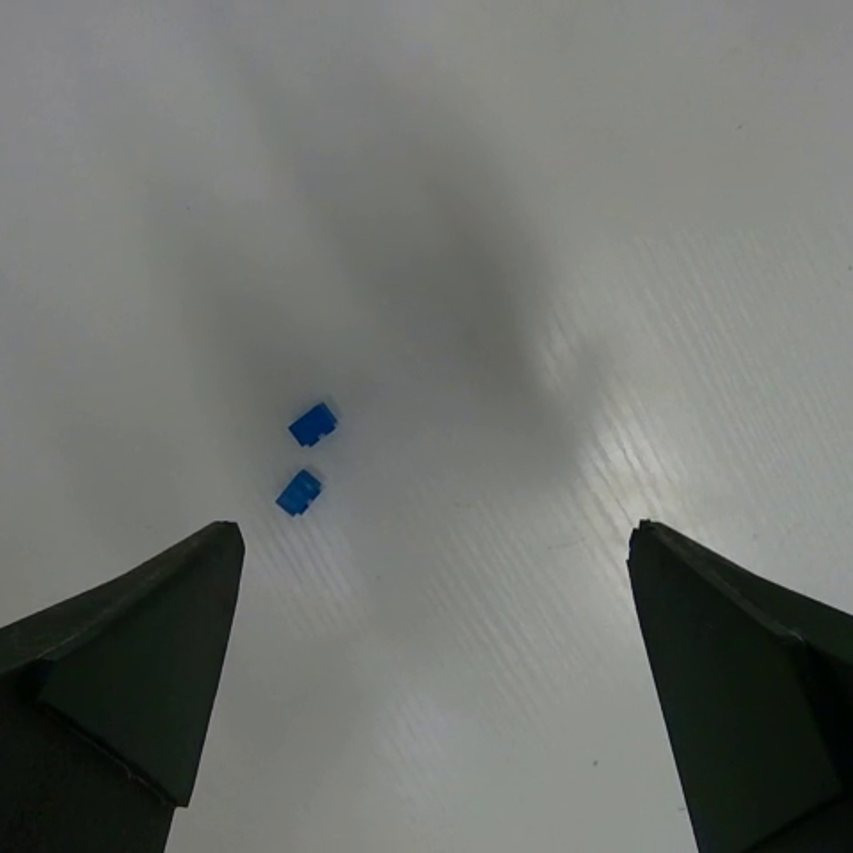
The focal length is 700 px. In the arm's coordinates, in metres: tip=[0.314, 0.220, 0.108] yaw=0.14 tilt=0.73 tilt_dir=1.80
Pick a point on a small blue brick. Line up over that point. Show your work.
Small blue brick: pixel (320, 422)
Spot straight below the gripper: (463, 448)
Offset right in the image: about -0.055 m
Offset up in the image: about 0.011 m
Image right, in the arm's axes = (cos(yaw), sin(yaw)) = (cos(0.14), sin(0.14)) = (0.990, 0.140)
Image up, in the arm's axes = (-sin(yaw), cos(yaw)) = (-0.140, 0.990)
Move = offset right * image right + offset up * image up = -0.055 * (0.990, 0.140) + 0.011 * (-0.140, 0.990) = (-0.056, 0.003) m
Goal = tip + move = (0.314, 0.220) + (-0.056, 0.003) = (0.258, 0.223) m
Length of the move = sqrt((-0.056)^2 + 0.003^2) = 0.056 m
Lined up before the move (within 0.02 m)? 0.056 >= 0.02, so no
